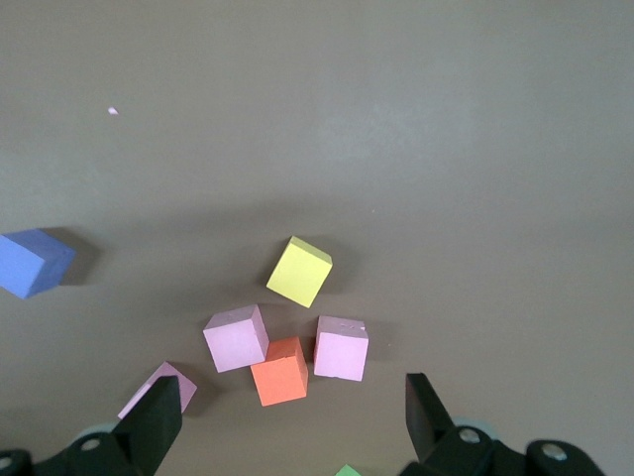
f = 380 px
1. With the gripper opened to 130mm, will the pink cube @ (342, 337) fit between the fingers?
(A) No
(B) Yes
B
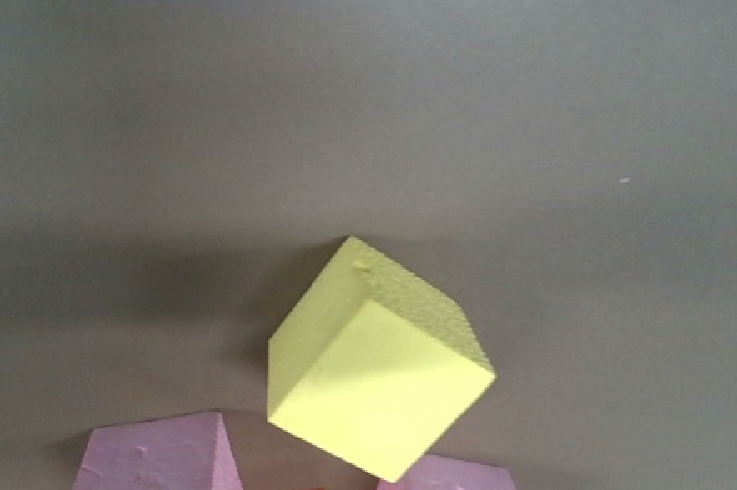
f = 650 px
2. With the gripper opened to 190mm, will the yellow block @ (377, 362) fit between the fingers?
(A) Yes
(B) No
A
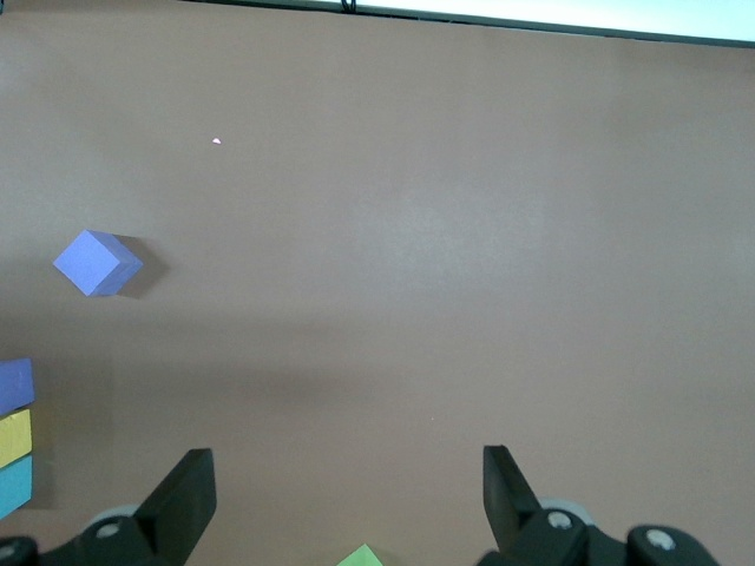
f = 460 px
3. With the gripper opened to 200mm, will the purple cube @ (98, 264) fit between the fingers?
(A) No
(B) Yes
B
